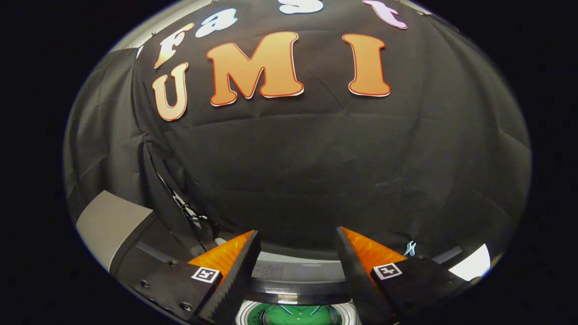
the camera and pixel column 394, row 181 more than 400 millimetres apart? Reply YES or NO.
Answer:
YES
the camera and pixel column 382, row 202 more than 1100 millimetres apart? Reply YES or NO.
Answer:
NO
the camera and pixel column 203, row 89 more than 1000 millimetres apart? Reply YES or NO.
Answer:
NO
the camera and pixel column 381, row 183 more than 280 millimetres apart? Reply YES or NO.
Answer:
YES
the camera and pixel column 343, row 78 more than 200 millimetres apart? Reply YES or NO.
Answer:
YES
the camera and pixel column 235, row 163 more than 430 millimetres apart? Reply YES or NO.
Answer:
YES
